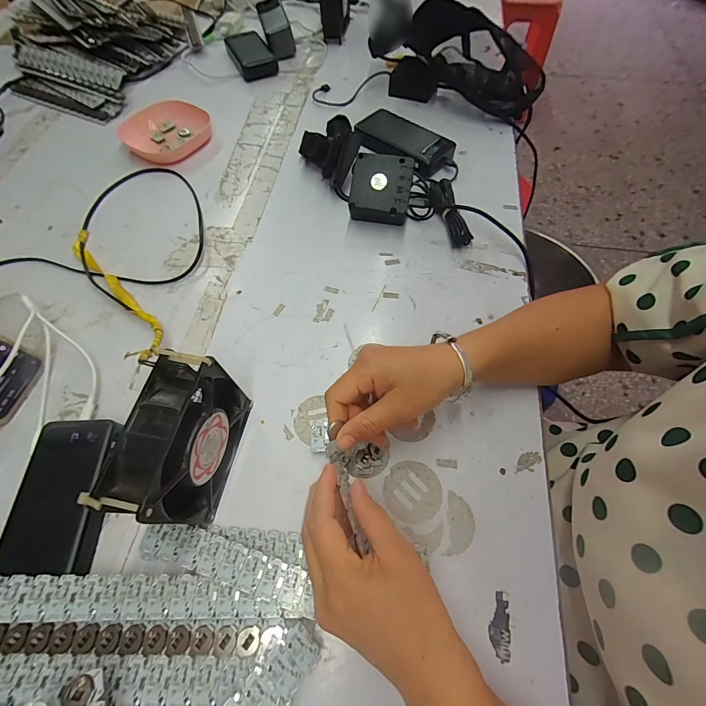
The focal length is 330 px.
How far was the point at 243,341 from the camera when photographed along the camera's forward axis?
1.278ft

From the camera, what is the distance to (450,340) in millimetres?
299

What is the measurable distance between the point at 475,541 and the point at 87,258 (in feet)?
1.914

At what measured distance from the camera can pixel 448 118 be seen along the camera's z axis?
60.1 cm

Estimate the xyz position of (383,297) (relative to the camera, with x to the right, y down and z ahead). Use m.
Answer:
(0.037, -0.068, 0.418)

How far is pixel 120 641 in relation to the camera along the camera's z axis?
249 mm

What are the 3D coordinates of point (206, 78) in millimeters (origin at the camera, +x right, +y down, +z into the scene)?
(-301, -560, 675)

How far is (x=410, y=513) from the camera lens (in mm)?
306

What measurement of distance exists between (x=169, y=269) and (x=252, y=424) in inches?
10.21

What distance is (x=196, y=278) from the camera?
17.21 inches

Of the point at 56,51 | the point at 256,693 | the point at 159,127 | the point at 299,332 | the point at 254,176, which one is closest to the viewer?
the point at 256,693

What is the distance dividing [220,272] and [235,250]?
0.136 ft

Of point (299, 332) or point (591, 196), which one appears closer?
point (299, 332)

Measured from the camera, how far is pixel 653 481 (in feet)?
0.709

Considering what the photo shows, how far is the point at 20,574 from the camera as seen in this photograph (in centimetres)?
25.5

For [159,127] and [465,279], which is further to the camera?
[159,127]

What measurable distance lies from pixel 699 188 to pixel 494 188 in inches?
70.67

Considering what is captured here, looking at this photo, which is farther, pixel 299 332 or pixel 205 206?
pixel 205 206

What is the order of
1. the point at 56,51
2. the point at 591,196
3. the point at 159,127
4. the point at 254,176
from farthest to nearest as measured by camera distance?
the point at 591,196 > the point at 56,51 > the point at 159,127 > the point at 254,176

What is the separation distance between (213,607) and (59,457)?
8.10 inches

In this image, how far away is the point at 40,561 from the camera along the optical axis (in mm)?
263

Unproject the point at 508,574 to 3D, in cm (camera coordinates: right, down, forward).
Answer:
(13.2, 18.9, 28.4)

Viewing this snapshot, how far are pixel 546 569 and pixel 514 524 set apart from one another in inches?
1.51
